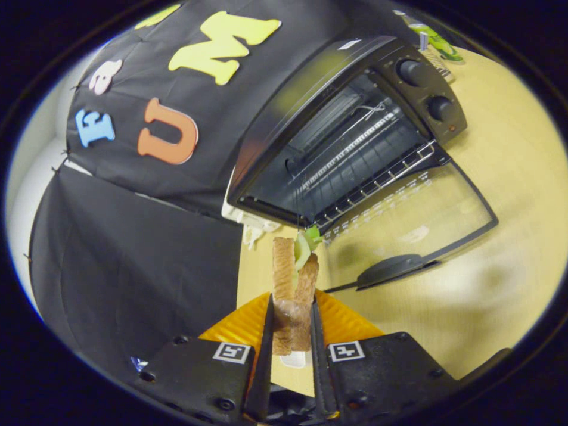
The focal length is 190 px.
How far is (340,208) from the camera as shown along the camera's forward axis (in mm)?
317

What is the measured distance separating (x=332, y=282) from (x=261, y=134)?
0.304m

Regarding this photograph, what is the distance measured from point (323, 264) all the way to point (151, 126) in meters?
0.812

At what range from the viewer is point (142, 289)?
616 mm

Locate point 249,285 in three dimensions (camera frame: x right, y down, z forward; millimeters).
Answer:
(-116, 272, 581)

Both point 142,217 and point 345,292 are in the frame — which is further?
point 142,217

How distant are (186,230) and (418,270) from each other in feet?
3.060

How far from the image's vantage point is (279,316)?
0.108 m

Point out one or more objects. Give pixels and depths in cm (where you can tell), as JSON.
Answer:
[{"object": "wire rack", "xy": [376, 177]}, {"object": "toaster oven", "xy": [323, 112]}, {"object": "pale wooden table", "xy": [520, 195]}, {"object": "sandwich", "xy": [293, 291], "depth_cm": 11.8}, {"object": "oven door", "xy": [424, 213], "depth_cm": 21.1}]

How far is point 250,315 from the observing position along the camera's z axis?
9.9 cm

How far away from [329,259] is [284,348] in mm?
252

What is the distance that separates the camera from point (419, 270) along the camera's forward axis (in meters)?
0.190

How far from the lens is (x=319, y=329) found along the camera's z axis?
8.1cm

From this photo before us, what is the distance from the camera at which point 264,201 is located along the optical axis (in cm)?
31.6

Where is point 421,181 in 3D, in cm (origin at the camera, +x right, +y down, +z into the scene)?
(20.4, -5.5, 22.8)

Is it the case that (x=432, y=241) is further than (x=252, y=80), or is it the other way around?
(x=252, y=80)

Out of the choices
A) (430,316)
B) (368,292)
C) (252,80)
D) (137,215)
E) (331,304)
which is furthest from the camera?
(137,215)

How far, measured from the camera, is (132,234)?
2.252 ft
